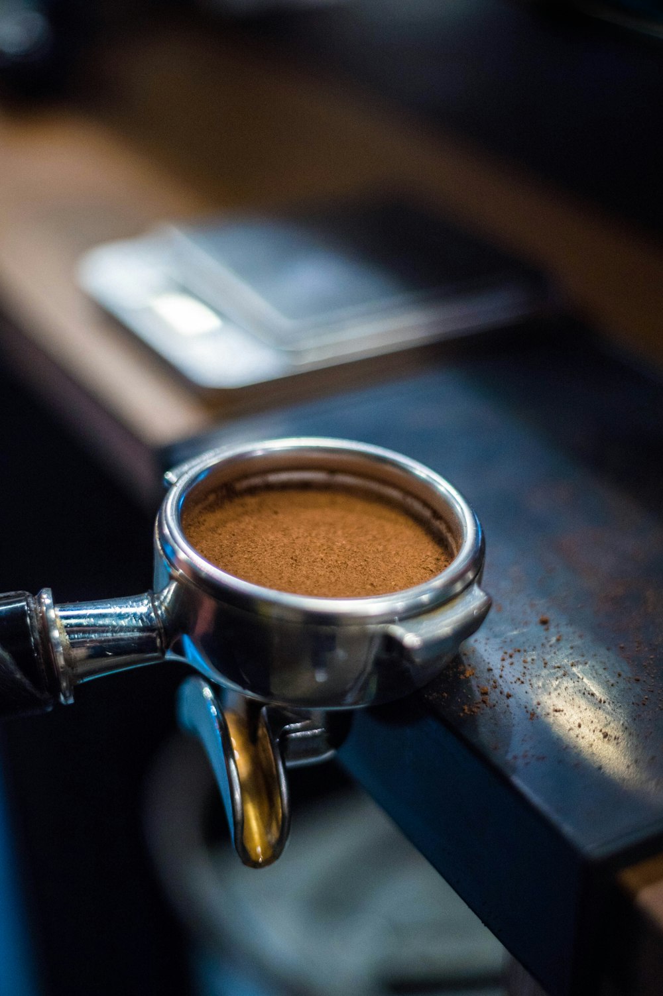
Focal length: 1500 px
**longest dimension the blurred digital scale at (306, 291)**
It measures roughly 175 mm.

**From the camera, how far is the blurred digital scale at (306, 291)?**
580 mm.

